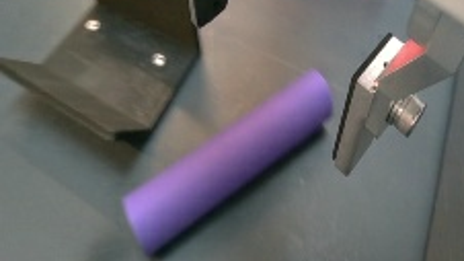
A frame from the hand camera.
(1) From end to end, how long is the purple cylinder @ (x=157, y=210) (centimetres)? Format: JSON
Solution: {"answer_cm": 14.9}
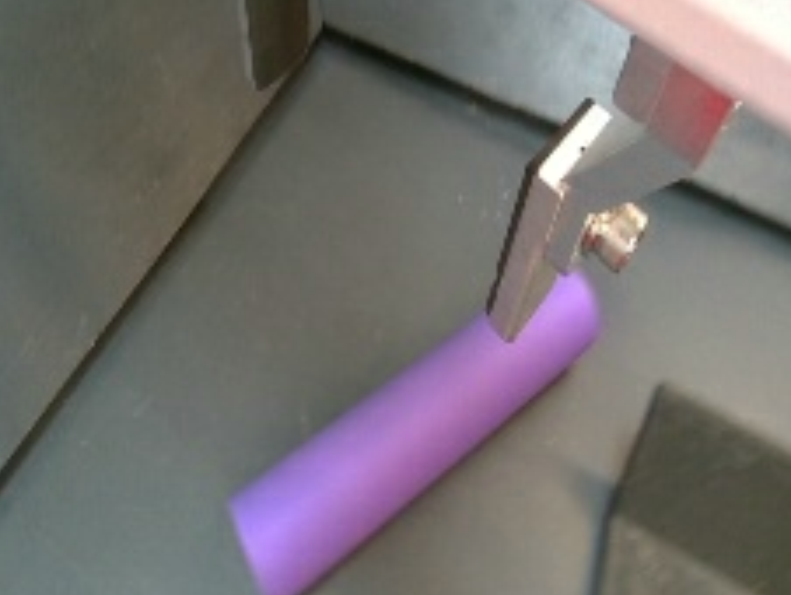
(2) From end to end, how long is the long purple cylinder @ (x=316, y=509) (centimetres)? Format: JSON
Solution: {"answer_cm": 14.9}
